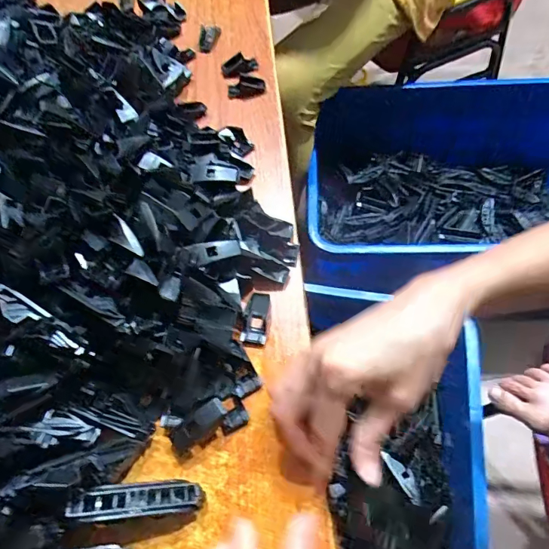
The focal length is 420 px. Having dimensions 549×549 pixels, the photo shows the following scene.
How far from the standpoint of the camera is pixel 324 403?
0.234 meters

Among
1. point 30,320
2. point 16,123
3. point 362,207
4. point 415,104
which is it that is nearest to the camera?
point 30,320

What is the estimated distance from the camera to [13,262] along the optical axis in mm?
296

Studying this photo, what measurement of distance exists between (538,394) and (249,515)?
14.54 inches

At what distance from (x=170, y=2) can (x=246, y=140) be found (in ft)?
0.907

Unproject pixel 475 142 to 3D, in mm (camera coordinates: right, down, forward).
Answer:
(474, -311, 994)

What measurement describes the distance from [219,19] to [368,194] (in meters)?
0.412

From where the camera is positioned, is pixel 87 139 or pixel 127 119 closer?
pixel 87 139

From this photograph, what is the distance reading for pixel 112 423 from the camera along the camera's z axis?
0.278m

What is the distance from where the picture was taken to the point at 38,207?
310mm

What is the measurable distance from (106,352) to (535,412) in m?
0.444

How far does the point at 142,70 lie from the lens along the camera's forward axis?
17.04 inches

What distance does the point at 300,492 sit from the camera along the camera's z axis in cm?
26.8

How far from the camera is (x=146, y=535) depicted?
262 mm

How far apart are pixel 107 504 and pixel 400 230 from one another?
645mm

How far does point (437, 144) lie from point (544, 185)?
281 millimetres

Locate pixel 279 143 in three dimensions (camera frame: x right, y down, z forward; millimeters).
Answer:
(5, -129, 416)

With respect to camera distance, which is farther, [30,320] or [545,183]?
[545,183]

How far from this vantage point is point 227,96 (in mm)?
458

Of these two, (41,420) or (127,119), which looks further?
(127,119)

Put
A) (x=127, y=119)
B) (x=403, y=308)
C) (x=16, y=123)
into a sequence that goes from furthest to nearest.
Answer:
(x=127, y=119) > (x=16, y=123) > (x=403, y=308)

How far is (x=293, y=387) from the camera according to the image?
0.253 metres

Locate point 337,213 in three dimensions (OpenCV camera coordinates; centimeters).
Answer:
(12.3, -12.0, 82.1)
